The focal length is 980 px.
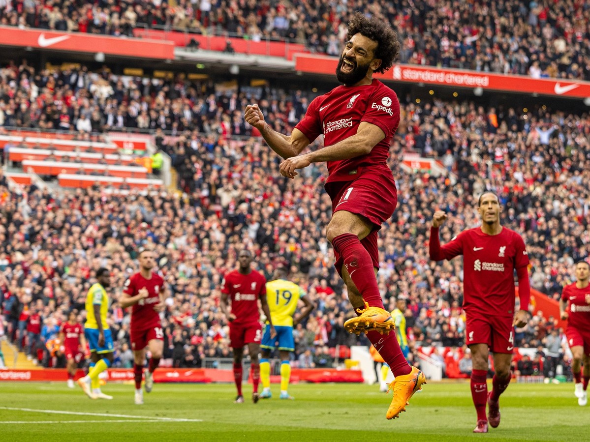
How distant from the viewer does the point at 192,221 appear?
34.6 meters

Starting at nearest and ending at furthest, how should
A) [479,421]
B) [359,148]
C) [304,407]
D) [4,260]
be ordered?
1. [359,148]
2. [479,421]
3. [304,407]
4. [4,260]

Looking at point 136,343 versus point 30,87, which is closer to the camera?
point 136,343

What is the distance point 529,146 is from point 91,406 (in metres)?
35.2

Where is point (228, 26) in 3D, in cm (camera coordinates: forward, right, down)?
(4442, -302, -879)

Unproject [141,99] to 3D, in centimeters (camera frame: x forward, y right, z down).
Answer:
(4117, -640, -509)

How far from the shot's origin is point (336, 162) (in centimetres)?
790

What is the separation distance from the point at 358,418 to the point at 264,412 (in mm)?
1677

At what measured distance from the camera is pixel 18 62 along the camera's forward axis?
138 ft

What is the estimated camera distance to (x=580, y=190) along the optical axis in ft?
145

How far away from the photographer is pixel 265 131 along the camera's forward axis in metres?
8.24

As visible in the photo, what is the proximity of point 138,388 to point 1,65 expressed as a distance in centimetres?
2803

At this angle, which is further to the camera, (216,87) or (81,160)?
(216,87)

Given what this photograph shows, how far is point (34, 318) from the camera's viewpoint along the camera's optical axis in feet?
89.6

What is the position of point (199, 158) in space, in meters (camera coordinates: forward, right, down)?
(38.03, -3.68, -2.41)

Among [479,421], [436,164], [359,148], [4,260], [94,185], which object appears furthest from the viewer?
[436,164]

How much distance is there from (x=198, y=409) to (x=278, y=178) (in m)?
23.8

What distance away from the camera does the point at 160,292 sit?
1770 centimetres

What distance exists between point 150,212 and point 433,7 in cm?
2311

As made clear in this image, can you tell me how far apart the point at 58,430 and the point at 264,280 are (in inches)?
306

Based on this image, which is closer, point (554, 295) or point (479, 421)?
point (479, 421)

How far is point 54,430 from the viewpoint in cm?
1058

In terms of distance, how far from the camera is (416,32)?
48692 mm
